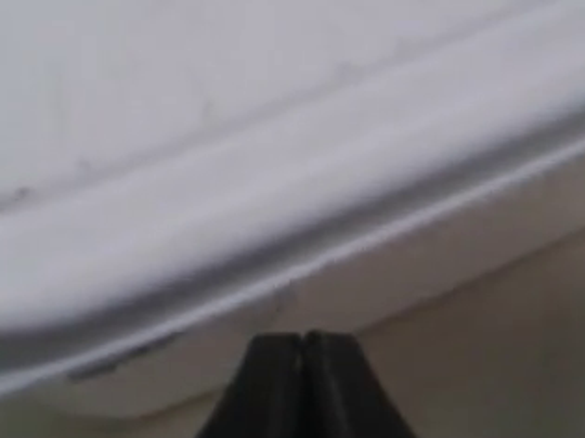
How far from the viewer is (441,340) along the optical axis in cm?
14.8

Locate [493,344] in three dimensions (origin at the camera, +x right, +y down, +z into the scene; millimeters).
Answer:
(32, 20, 148)

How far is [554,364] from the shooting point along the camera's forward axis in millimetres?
146

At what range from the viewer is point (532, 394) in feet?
0.47

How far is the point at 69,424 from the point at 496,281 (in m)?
0.07

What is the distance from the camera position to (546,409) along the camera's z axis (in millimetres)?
143

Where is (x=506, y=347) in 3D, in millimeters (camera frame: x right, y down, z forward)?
(34, 20, 147)

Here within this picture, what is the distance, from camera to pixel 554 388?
144 mm

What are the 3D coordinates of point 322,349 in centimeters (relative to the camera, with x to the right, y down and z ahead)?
(0.4, 1.6, 11.0)

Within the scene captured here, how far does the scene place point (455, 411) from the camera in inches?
5.65

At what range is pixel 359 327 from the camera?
14.9 centimetres

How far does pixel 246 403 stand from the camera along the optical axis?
0.317 feet

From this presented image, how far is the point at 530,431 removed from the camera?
0.14 m
